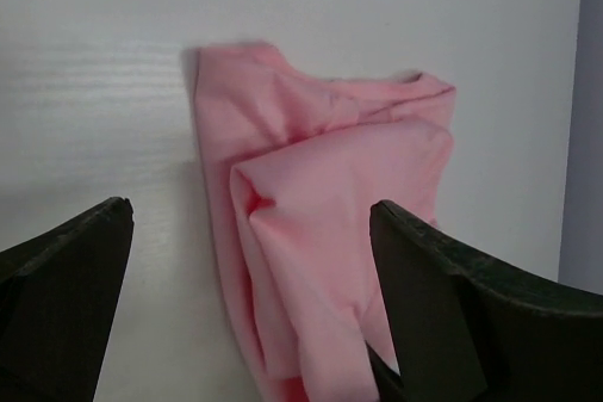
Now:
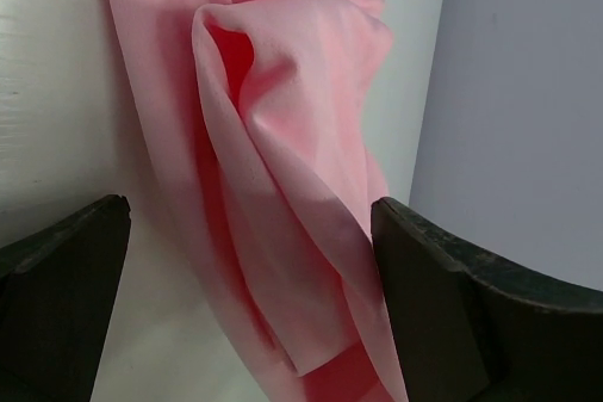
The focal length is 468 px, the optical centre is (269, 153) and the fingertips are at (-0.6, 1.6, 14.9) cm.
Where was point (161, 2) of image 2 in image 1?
[230, 159]
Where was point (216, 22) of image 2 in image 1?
[241, 173]
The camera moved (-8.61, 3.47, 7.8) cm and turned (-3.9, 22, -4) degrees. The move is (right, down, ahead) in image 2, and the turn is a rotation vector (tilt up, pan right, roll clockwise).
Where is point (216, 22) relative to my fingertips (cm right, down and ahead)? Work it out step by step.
In image 1: (241, 173)
Lens distortion: small
With the camera's turn undone = (241, 173) rotated by (3.9, -22, 4) degrees = (46, 132)
Parallax in x = 46 - 216 = -170 px
Pixels from centre = 46 - 269 = -223 px
Depth = (focal length * move right - pixels from centre * move ahead) / parallax = (468 * (-8.61) - (-223) * 7.8) / (-170) = (-4029.48 - (-1739.4)) / (-170) = -2290.08 / (-170) = 13.5 cm
Right of the camera = (x - centre x) * depth / focal length = (216 - 269) * 13.5 / 468 = -1.5 cm
Down from the camera = (y - centre y) * depth / focal length = (22 - 153) * 13.5 / 468 = -3.8 cm
From the fingertips = (right, down, depth) - fingertips = (-1.5, -3.8, 13.5) - (-0.6, 1.6, 14.9) = (-0.9, -5.4, -1.4) cm
Would closing now pinch that exact spot? no
